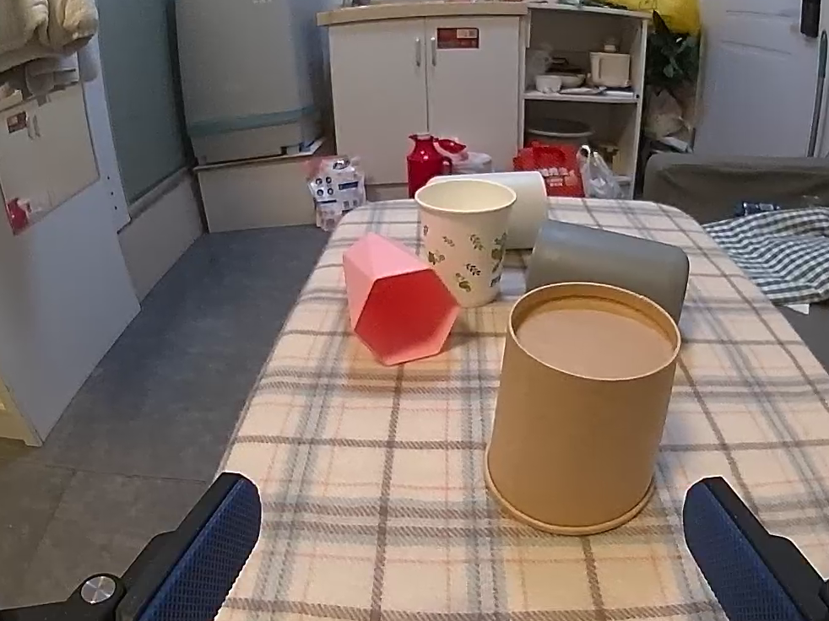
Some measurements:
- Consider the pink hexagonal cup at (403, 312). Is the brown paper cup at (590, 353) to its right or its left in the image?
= right
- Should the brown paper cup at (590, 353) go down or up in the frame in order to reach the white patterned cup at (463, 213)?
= up
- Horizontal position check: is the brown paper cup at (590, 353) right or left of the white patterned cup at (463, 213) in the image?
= right
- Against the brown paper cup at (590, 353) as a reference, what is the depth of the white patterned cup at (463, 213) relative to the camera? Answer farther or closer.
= farther
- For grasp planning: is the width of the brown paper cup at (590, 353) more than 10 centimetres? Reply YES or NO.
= NO
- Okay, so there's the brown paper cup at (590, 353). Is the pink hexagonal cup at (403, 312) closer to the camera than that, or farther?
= farther
